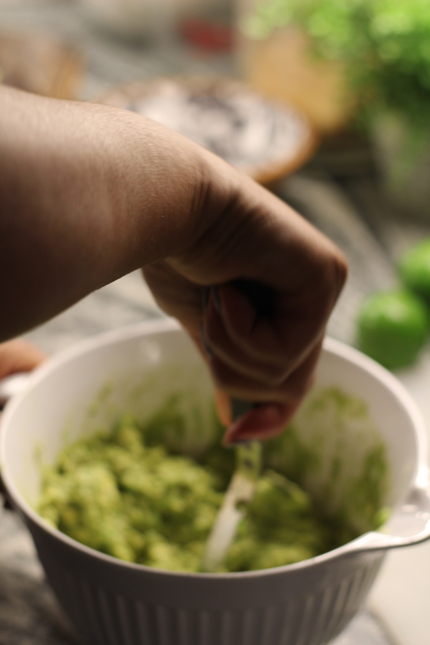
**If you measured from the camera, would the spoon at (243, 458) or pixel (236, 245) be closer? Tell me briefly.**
The closer one is pixel (236, 245).

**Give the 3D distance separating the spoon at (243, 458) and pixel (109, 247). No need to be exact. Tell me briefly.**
That's roughly 22 cm.

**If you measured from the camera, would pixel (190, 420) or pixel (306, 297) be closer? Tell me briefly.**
Pixel (306, 297), it seems.

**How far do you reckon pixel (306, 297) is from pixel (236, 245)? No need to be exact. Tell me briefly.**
Looks like 4 cm.

